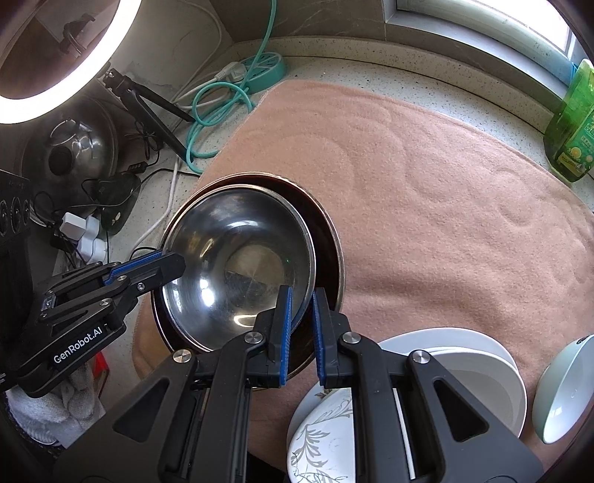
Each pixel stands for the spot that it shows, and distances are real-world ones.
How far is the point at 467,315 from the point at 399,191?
12.6 centimetres

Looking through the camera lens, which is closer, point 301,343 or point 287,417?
point 301,343

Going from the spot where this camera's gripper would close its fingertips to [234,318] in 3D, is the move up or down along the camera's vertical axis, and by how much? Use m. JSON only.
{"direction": "down", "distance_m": 0.025}

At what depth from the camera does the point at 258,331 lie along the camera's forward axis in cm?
8.1

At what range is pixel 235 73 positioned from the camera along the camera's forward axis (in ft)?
1.034

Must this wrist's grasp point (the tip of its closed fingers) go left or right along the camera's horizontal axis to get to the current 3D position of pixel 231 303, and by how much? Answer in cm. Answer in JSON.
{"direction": "left", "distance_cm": 5.1}

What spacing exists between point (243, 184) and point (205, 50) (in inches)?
17.84

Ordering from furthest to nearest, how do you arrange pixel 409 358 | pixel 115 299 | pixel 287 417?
1. pixel 287 417
2. pixel 115 299
3. pixel 409 358

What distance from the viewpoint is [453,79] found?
241mm

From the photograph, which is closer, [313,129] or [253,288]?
[253,288]

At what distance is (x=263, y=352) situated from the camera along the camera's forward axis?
0.245 ft

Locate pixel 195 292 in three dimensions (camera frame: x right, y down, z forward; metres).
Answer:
(-0.077, 0.043, 0.157)

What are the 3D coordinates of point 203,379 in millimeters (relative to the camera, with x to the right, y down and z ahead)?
(-33, 50, 63)

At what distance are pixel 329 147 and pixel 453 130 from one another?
0.487 feet

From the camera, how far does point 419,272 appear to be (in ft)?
0.541

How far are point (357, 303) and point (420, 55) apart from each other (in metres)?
0.375

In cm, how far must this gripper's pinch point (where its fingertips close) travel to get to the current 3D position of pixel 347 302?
6.4

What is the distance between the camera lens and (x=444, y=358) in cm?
10.5

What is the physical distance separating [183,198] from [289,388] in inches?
11.24

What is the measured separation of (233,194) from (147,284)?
0.270ft

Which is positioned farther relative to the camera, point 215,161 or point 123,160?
point 123,160

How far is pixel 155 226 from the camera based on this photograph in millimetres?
286

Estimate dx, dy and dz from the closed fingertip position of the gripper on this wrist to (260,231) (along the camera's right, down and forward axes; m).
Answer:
(-0.028, -0.039, 0.031)

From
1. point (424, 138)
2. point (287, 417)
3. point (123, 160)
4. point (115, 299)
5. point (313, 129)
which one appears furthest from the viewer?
point (123, 160)

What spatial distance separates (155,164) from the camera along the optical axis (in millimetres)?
364

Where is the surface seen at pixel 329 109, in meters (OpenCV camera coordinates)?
(0.038, -0.151, 0.245)

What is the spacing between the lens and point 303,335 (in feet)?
0.406
